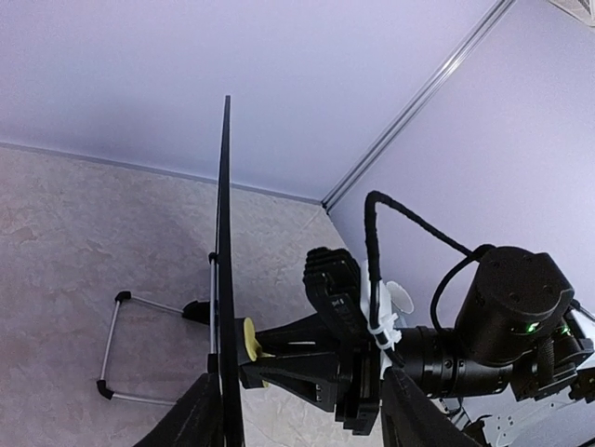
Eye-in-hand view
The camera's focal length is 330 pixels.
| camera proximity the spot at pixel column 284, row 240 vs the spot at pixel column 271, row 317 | The spot at pixel column 271, row 317. |
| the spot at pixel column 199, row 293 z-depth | 20 inches. |
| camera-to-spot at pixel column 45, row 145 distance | 19 inches. |
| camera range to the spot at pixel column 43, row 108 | 17 inches. |
